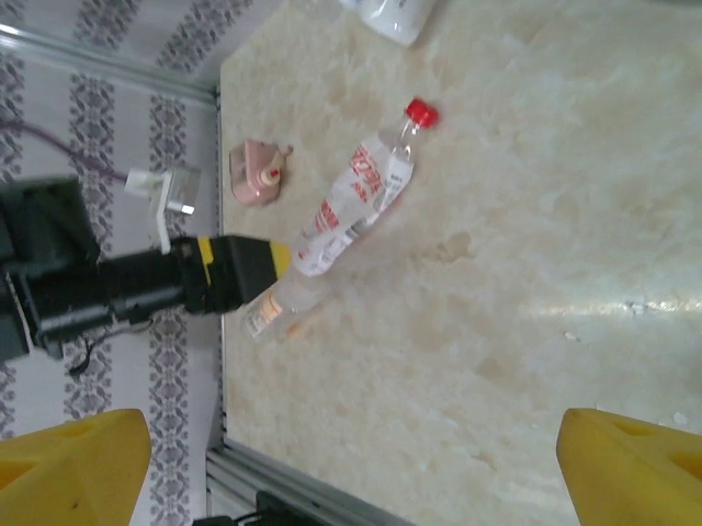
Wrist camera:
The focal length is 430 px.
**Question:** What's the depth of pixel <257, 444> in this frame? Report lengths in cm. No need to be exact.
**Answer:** Approximately 69 cm

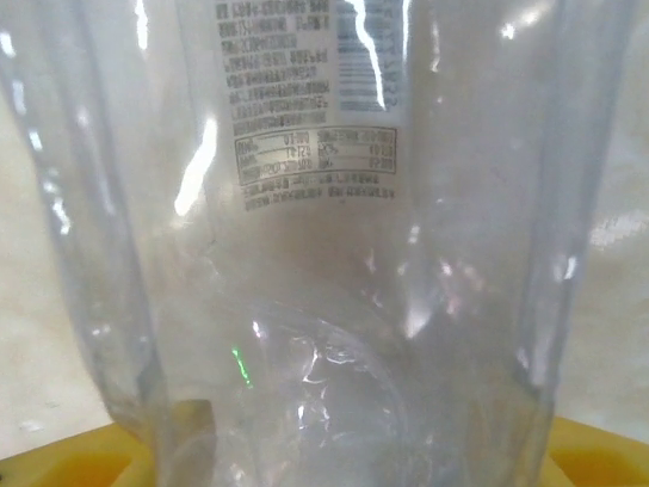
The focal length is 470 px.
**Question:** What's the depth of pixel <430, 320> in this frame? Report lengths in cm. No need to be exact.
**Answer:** Approximately 12 cm

